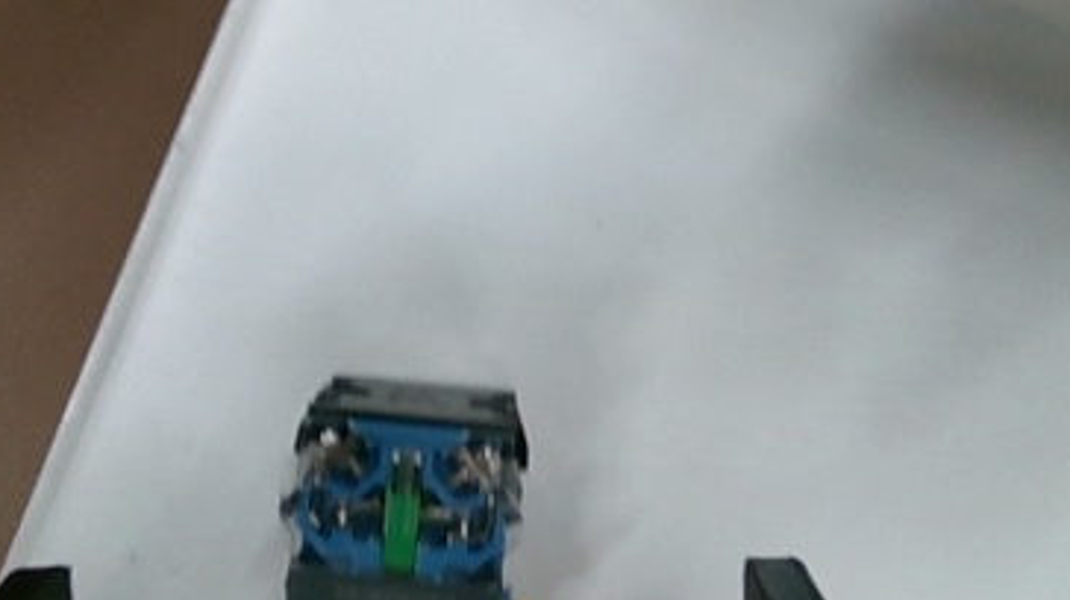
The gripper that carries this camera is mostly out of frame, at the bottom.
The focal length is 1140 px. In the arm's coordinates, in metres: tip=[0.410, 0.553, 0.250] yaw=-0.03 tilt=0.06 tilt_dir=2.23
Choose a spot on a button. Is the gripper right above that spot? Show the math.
Button: at (398, 533)
Going straight down, the gripper lands at: (423, 523)
Gap right in the image ≈ -0.004 m
Gap up in the image ≈ -0.002 m
Image right, in the arm's axes = (cos(yaw), sin(yaw)) = (cos(-0.03), sin(-0.03)) = (1.000, -0.030)
Image up, in the arm's axes = (-sin(yaw), cos(yaw)) = (0.030, 1.000)
Move = gap right × image right + gap up × image up = -0.004 × (1.000, -0.030) + (-0.002) × (0.030, 1.000) = (-0.004, -0.002) m
New position = tip + move = (0.410, 0.553) + (-0.004, -0.002) = (0.406, 0.551) m
Length of the move = √((-0.004)² + (-0.002)²) = 0.004 m
Lined up (within 0.02 m)? 0.004 < 0.02, so yes
